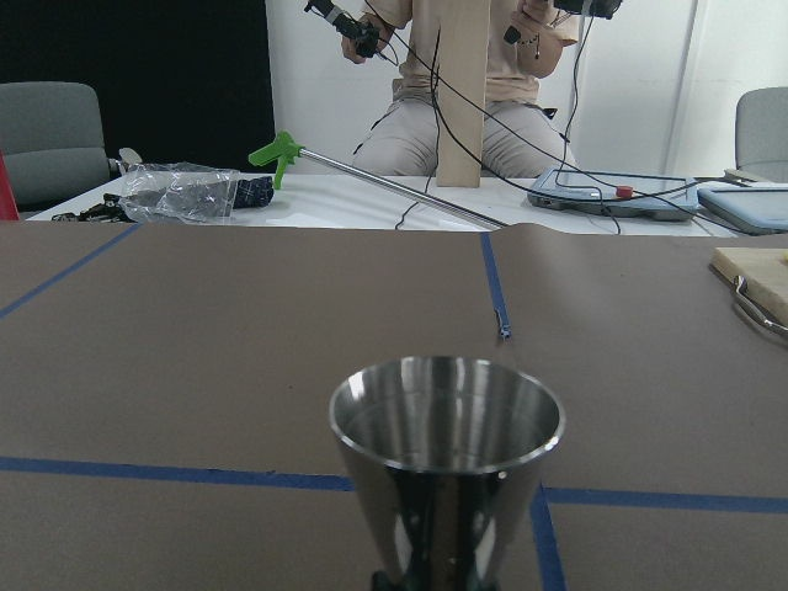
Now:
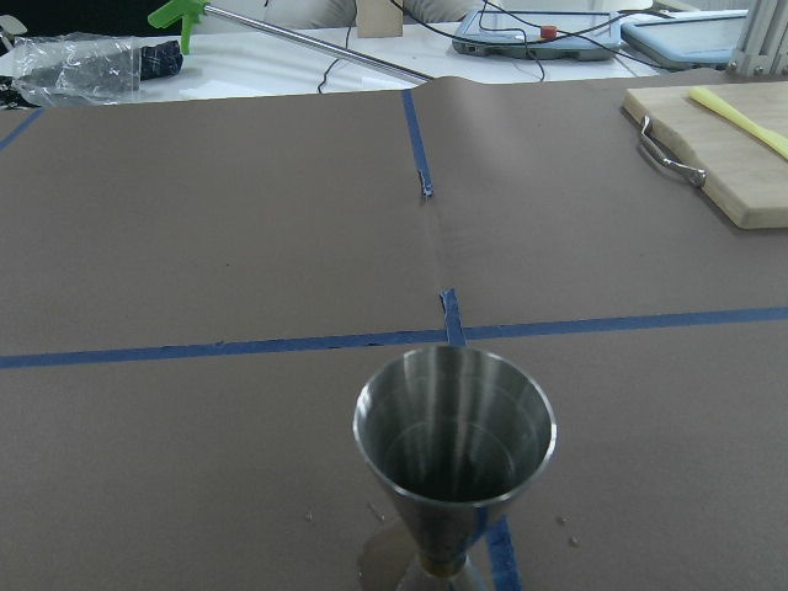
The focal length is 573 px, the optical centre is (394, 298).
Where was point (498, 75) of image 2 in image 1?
[572, 228]
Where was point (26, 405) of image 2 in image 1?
[56, 518]
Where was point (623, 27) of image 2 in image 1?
[700, 192]
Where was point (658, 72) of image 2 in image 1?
[738, 235]
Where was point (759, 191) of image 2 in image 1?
out of view
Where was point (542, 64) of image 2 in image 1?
[617, 221]
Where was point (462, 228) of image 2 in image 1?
[542, 373]
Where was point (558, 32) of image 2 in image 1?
[634, 192]
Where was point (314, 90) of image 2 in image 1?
[392, 228]
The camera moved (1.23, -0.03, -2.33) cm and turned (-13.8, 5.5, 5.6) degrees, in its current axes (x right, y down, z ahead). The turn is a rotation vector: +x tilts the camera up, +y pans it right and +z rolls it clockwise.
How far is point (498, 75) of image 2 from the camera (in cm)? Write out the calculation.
Same point in image 1: (572, 228)
Lens distortion: small
Without the rotation = (572, 228) rotated by (13.8, -5.5, -5.6) degrees = (508, 69)
Disparity in x = 508 - 498 = 10 px
Pixels from centre = 508 - 394 = 114 px
Depth = (focal length * move right - pixels from centre * move ahead) / disparity = (573 * 1.23 - 114 * (-2.33)) / 10 = (704.79 - (-265.62)) / 10 = 970.41 / 10 = 97.0 cm
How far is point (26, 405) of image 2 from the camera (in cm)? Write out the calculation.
Same point in image 1: (56, 518)
Lens distortion: small
Without the rotation = (56, 518) rotated by (13.8, -5.5, -5.6) degrees = (21, 412)
Disparity in y = 412 - 405 = 7 px, too small to triangulate
Estimated depth: about 29.7 cm
